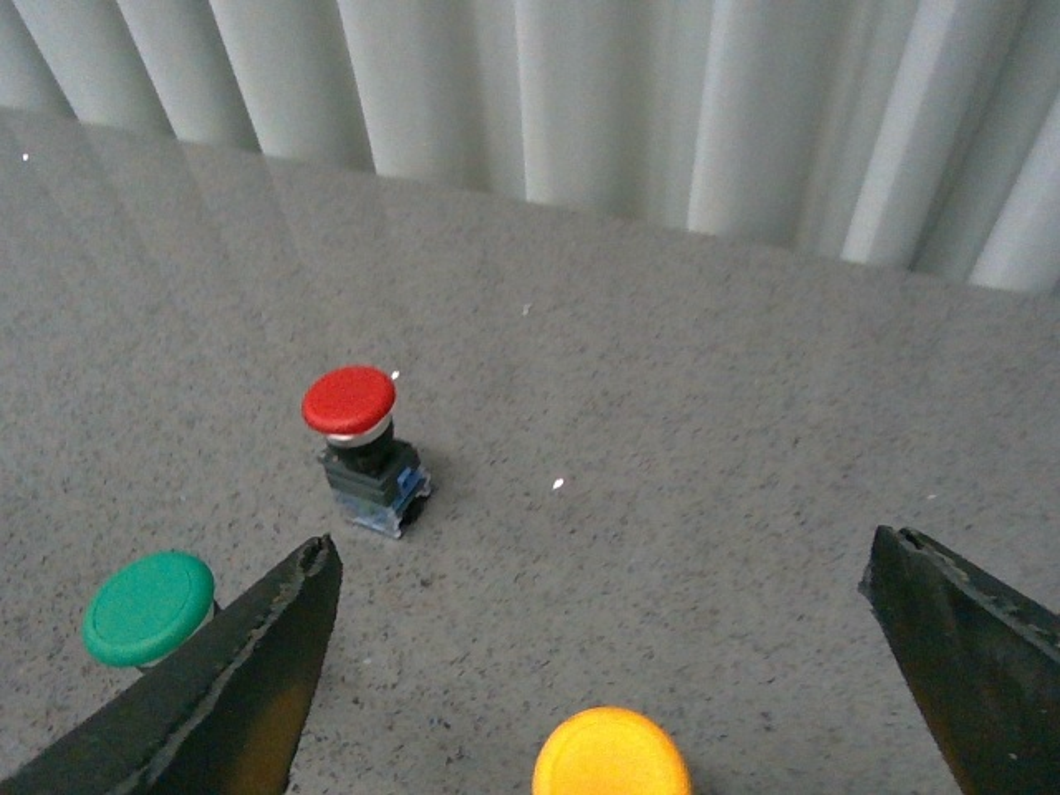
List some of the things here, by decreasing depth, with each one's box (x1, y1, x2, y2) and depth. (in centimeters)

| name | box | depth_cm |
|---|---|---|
| red push button | [301, 366, 396, 437] | 25.7 |
| green push button | [83, 552, 214, 667] | 19.7 |
| yellow push button | [532, 707, 692, 795] | 16.2 |

